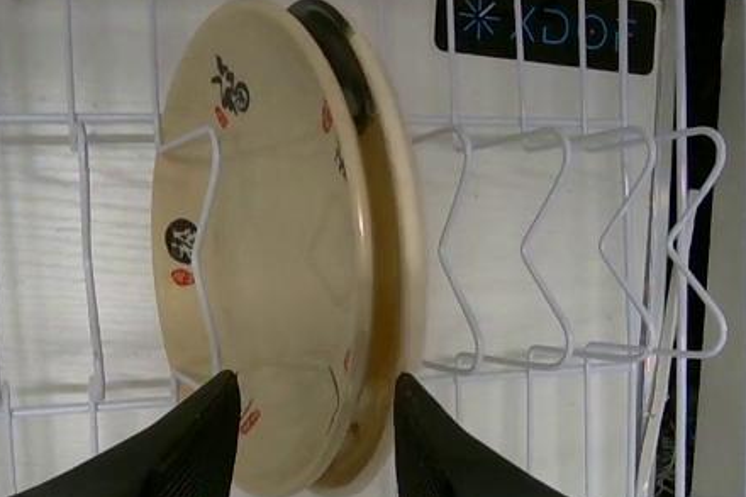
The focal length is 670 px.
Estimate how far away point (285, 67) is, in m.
0.178
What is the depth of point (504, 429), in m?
0.316
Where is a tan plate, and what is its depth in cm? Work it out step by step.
Position in the image: (285, 279)
Edges: (262, 0), (262, 496)
Size in pixels = 496 - 0 = 496 px
Actual size: about 13.9 cm
Depth = focal length * actual size / size in pixels = 670 * 13.9 / 496 = 18.8 cm
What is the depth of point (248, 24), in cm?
18.6
